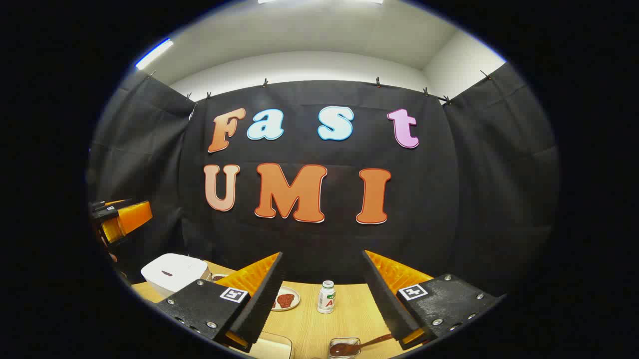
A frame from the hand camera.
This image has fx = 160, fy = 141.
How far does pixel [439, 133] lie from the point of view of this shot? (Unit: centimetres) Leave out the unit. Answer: 74.8
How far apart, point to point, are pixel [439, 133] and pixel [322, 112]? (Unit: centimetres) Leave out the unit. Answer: 72.8
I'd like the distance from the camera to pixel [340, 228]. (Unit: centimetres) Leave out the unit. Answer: 70.6
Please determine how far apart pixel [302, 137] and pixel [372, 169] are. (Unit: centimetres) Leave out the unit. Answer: 38.7
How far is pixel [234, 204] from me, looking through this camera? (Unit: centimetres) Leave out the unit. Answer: 75.4
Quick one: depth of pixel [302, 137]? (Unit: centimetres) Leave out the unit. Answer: 77.3
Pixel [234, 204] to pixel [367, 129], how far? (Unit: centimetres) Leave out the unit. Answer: 81.7
